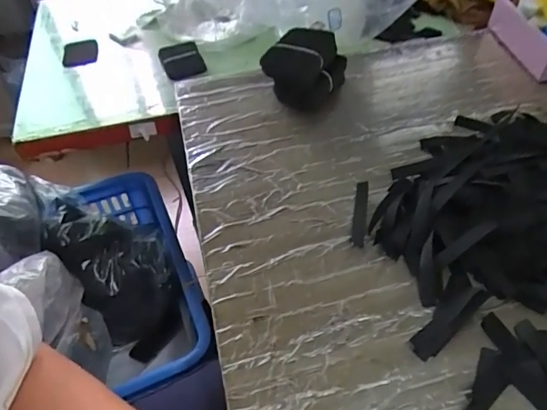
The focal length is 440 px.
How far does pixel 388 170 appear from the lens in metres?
0.54

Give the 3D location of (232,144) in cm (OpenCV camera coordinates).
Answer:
(-5.4, -8.1, 59.3)

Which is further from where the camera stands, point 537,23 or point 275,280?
point 537,23

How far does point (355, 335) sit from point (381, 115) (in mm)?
333

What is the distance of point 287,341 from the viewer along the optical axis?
0.41 m

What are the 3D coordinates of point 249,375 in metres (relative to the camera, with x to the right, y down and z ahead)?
(-0.021, 0.151, 0.391)

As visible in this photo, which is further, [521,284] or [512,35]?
[512,35]

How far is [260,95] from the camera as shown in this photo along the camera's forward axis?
665 mm

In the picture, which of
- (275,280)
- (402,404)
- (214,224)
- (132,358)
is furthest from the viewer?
(132,358)

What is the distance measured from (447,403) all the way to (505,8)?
0.64 m

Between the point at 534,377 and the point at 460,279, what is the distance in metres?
0.11

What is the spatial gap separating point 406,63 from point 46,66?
2.899 ft

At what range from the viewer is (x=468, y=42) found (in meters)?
0.73

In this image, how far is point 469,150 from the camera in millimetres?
524

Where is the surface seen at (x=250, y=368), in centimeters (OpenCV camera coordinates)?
(-2.0, 14.7, 39.6)

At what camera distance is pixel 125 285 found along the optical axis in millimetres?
707

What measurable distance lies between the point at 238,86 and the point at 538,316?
497mm

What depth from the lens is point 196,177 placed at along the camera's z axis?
1.838 feet

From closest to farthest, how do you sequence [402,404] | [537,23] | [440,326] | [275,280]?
[402,404] < [440,326] < [275,280] < [537,23]

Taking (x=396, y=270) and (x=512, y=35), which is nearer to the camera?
(x=396, y=270)

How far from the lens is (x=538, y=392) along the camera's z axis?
1.204ft

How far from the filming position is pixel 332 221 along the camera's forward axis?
50.4 cm

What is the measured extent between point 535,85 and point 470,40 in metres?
0.14
